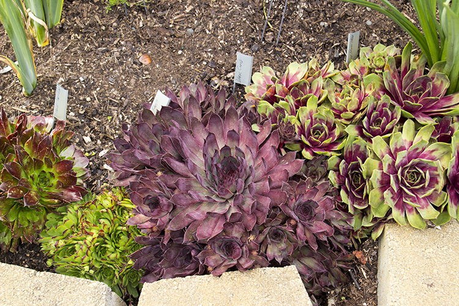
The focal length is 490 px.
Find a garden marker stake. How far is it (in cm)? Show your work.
Location: (60, 104)
Opposite edges: (52, 125), (60, 85)
Size in pixels = √((60 - 52)² + (125 - 85)²) = 41 px
Physical size ≈ 7.2 cm
Depth = focal length · physical size / size in pixels = 490 · 7.2 / 41 = 86.0 cm
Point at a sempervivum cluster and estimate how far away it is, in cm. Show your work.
Location: (232, 204)
Opposite edges: (131, 180), (348, 233)
Size in pixels = √((348 - 131)² + (233 - 180)²) = 223 px
Physical size ≈ 28.6 cm
Depth = focal length · physical size / size in pixels = 490 · 28.6 / 223 = 62.8 cm
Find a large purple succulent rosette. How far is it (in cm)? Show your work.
Location: (227, 175)
Opposite edges: (167, 229), (275, 131)
Size in pixels = √((275 - 167)² + (229 - 131)²) = 146 px
Physical size ≈ 18.2 cm
Depth = focal length · physical size / size in pixels = 490 · 18.2 / 146 = 61.1 cm
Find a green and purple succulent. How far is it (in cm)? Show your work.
Location: (409, 176)
Opposite edges: (409, 120), (409, 223)
Size in pixels = 223 - 120 = 103 px
Physical size ≈ 14.0 cm
Depth = focal length · physical size / size in pixels = 490 · 14.0 / 103 = 66.6 cm
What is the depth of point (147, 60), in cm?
94.2
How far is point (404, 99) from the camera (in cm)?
72.1
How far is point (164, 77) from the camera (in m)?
0.930
